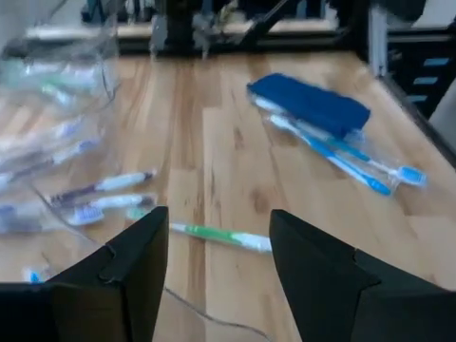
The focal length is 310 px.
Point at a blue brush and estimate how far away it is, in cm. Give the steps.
Location: (278, 120)
Edges: (271, 115), (390, 194)
Size in pixels = sqrt((390 - 271)**2 + (194 - 115)**2) = 143 px
True size ~ 18.9 cm
Distance from the camera = focal length * true size / size in pixels = 310 * 18.9 / 143 = 41.0 cm
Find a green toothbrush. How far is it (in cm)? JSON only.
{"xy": [256, 242], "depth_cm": 31.1}
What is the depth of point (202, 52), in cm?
63.4
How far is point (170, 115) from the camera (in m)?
0.494
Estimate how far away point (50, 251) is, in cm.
32.2
